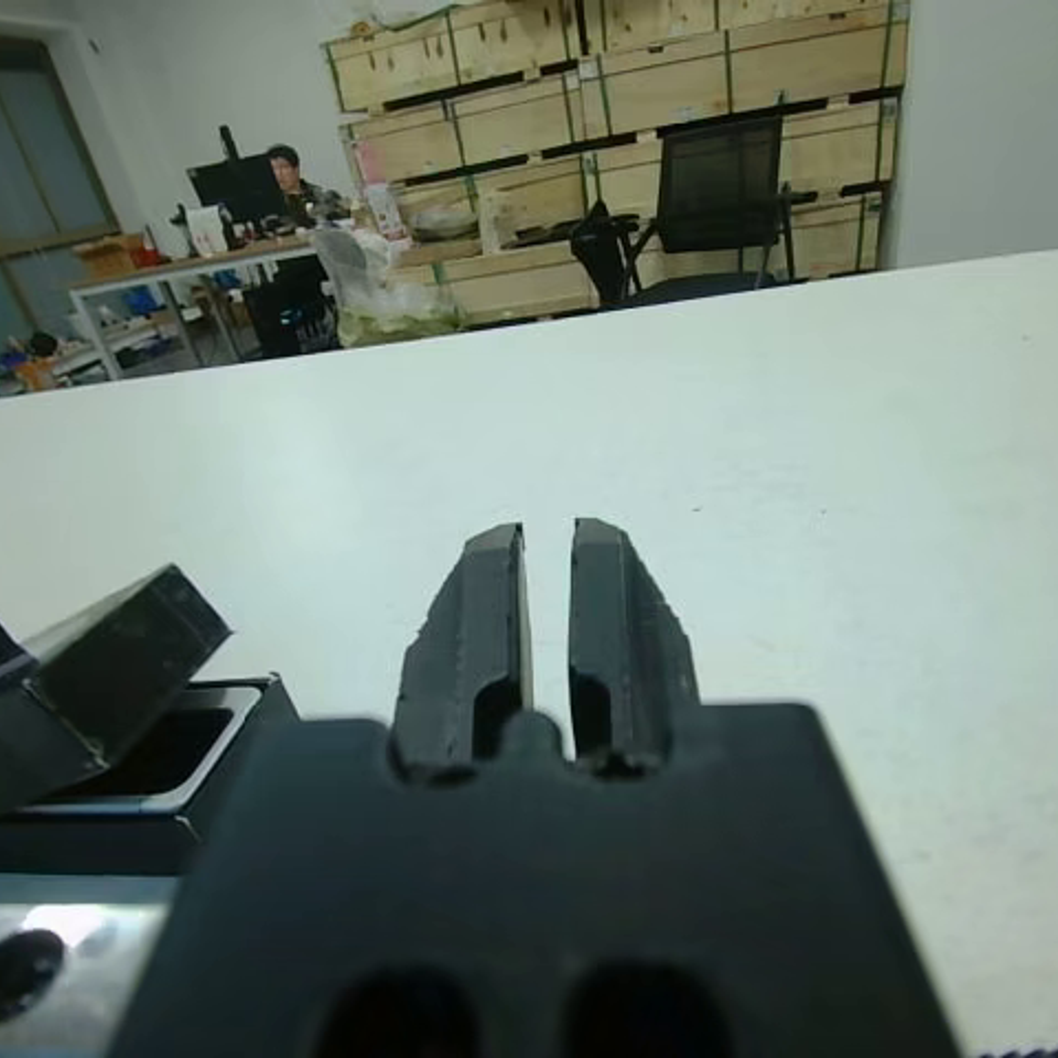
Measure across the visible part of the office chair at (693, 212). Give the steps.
Actual size ~ 66.9 cm
Edges: (575, 231), (791, 198)
Size in pixels = sqrt((791 - 575)**2 + (231 - 198)**2) = 219 px
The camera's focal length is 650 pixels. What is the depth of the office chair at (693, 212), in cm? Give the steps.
Depth = focal length * actual size / size in pixels = 650 * 66.9 / 219 = 198.6 cm
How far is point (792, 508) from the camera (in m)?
0.267
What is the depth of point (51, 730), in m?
0.144
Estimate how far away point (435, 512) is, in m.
0.318
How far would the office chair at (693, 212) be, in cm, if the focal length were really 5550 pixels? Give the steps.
Depth = focal length * actual size / size in pixels = 5550 * 66.9 / 219 = 1695.4 cm
